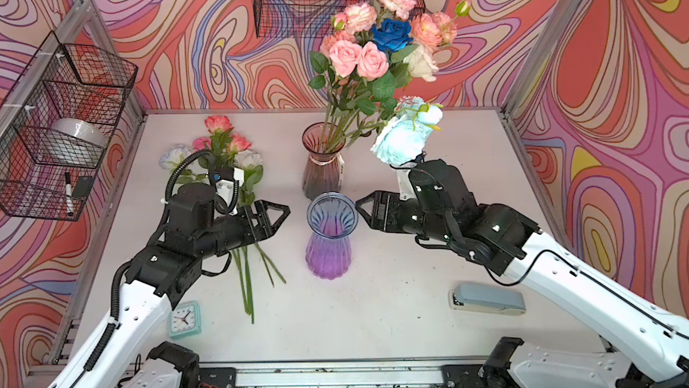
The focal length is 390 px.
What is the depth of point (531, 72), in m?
1.16
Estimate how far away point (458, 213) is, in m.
0.54
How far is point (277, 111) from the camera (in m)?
1.29
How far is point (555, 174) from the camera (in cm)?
106.3
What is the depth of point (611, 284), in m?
0.45
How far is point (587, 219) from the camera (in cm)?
94.1
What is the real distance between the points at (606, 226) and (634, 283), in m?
0.13
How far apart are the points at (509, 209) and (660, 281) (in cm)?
48.3
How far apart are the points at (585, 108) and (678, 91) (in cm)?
23.6
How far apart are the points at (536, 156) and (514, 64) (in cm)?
28.3
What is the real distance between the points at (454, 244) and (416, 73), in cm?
34.1
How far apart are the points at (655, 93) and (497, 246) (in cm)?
55.6
